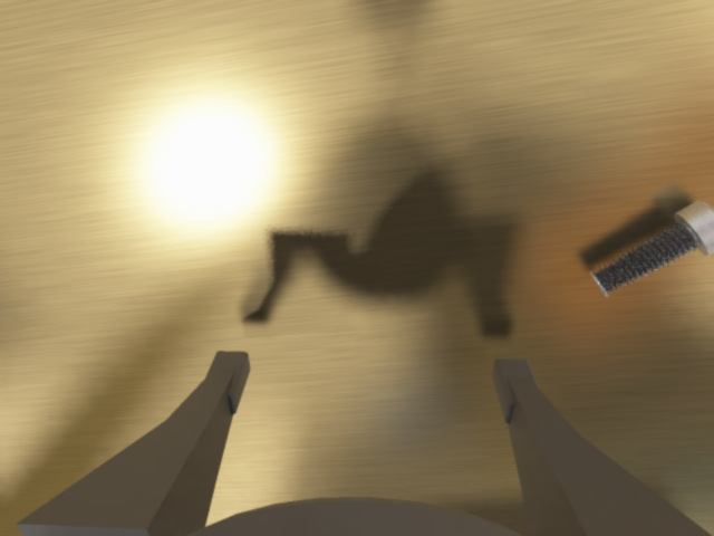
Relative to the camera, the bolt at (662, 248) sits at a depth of 11.6 centimetres.
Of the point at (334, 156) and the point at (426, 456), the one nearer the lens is the point at (334, 156).
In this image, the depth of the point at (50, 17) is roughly 10.7 centimetres.
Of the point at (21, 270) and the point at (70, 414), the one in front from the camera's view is the point at (21, 270).
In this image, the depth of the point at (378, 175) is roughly 12.0 centimetres.
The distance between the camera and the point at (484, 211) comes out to 12.3 centimetres.
